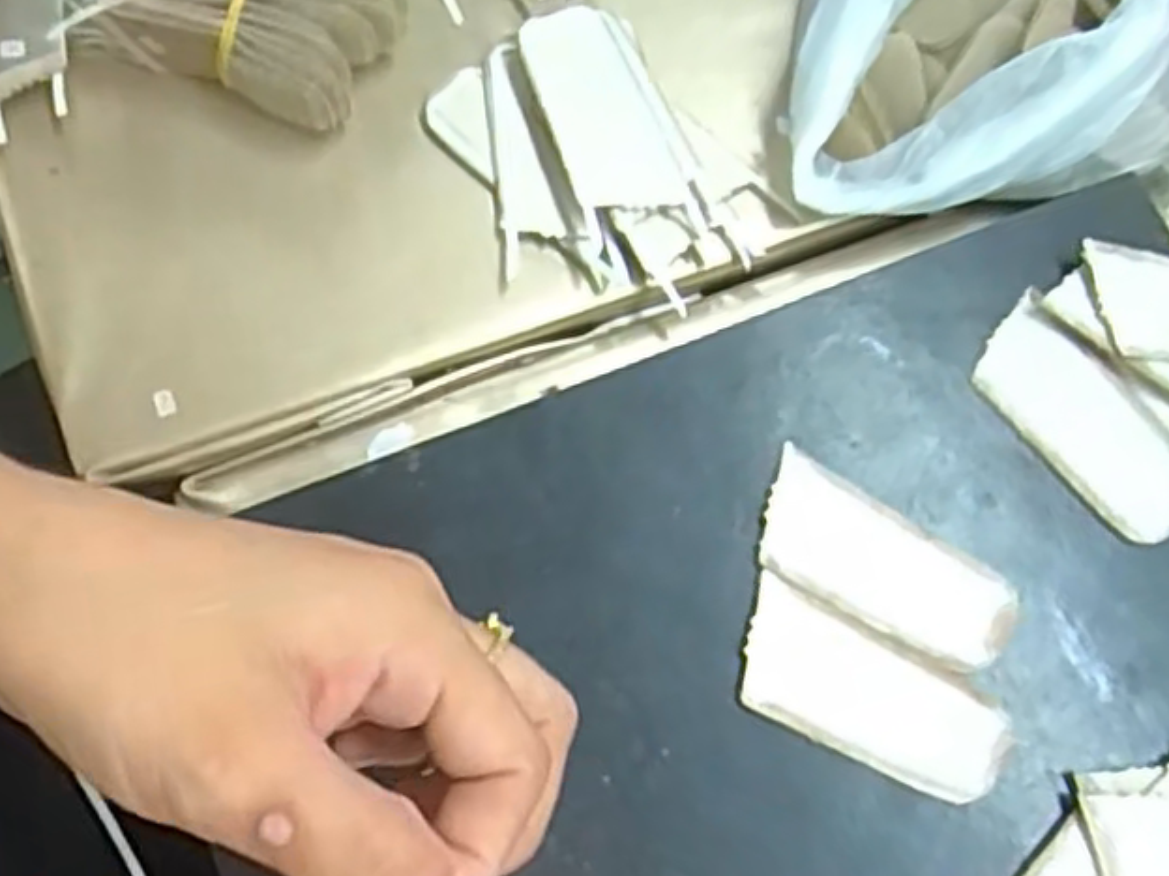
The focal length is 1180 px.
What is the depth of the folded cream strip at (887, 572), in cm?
31.1
